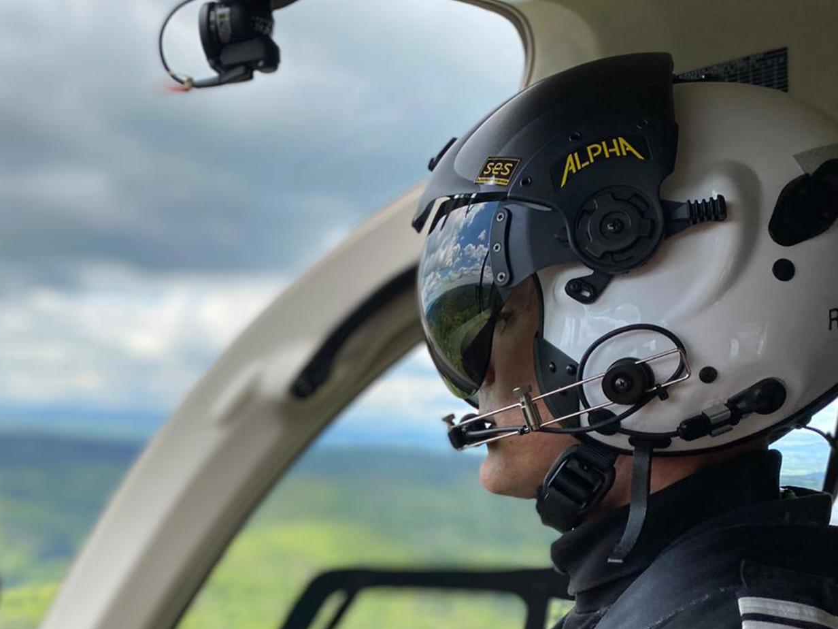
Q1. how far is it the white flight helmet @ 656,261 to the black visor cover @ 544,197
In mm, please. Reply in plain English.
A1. roughly 73 millimeters

